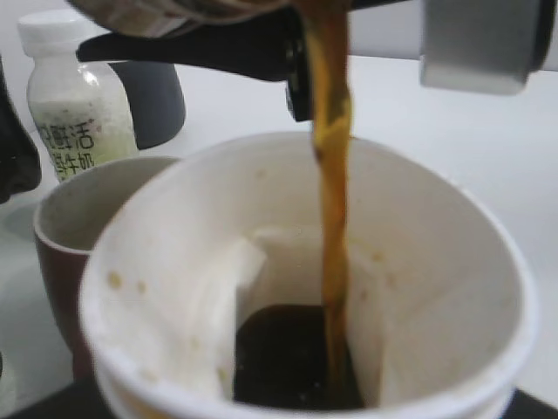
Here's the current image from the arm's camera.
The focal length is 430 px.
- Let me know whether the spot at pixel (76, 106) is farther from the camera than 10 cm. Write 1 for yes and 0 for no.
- 1
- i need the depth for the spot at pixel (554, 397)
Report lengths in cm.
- About 19.3 cm from the camera.
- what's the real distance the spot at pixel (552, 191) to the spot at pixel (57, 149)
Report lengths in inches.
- Approximately 13.7 in.
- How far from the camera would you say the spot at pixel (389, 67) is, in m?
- 0.593 m or so.
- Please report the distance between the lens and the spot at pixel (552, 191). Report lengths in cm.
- Close to 32.7 cm.
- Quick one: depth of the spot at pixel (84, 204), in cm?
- The depth is 21.5 cm.
